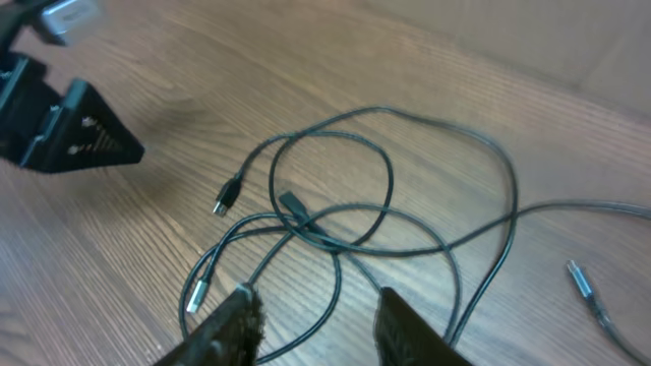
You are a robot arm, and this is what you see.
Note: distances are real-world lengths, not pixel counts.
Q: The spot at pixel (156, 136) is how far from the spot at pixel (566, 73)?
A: Straight line: 465 mm.
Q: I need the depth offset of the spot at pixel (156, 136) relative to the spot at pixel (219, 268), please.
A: The spot at pixel (156, 136) is 81 mm farther back.
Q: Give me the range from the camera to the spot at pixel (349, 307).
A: 288 mm.
